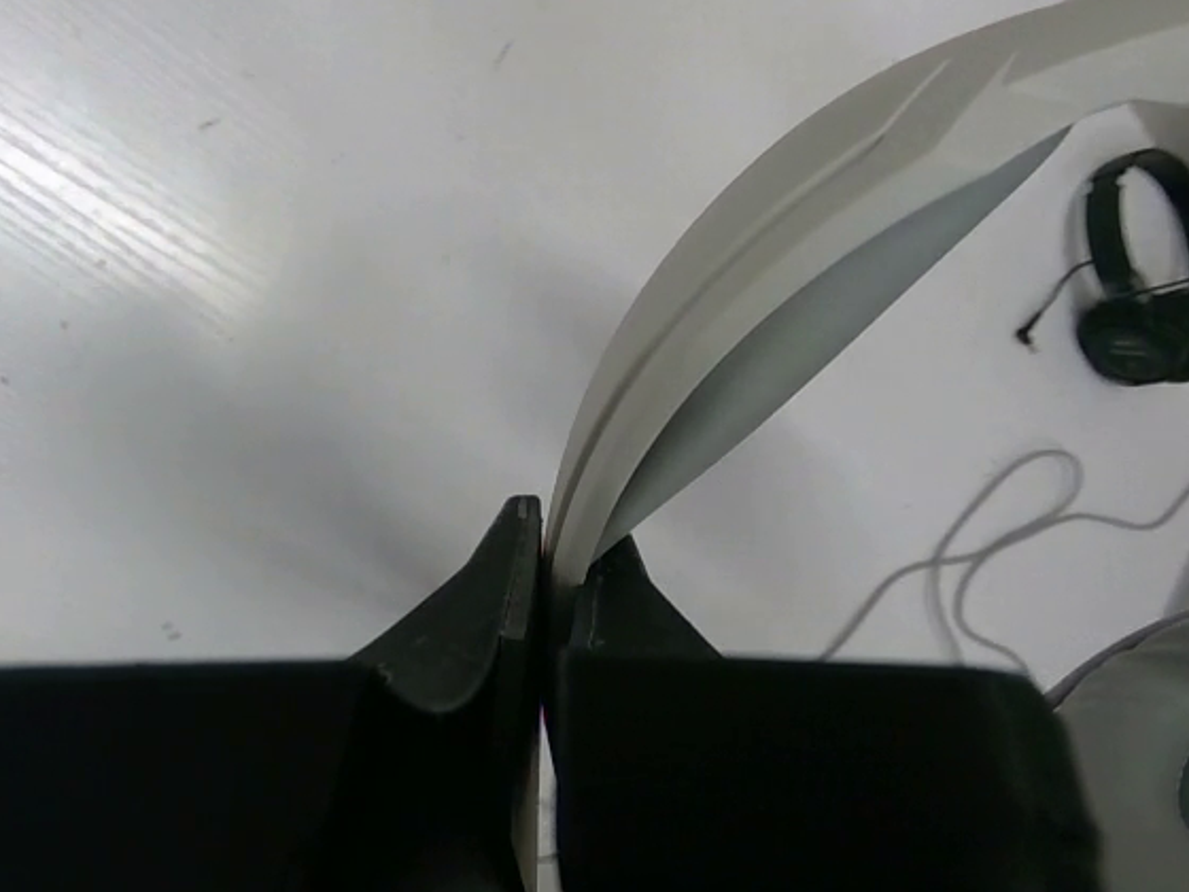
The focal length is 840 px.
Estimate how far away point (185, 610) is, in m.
0.356
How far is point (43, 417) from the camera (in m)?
0.322
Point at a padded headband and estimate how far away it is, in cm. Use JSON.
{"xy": [1177, 179], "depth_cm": 62.7}
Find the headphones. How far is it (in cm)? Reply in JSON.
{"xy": [1143, 336], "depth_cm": 58.4}
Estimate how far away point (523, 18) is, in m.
0.391
